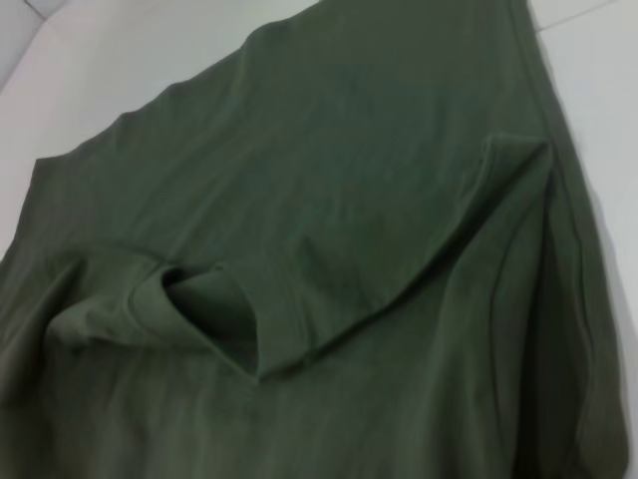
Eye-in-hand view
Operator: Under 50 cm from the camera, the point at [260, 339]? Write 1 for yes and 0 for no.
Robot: 1
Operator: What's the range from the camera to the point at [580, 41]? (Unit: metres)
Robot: 0.309
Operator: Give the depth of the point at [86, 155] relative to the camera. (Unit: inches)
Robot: 24.4
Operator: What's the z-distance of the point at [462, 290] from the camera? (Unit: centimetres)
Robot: 26.2
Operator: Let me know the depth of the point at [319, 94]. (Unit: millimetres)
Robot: 428
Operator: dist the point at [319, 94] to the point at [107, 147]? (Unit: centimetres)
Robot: 27.2
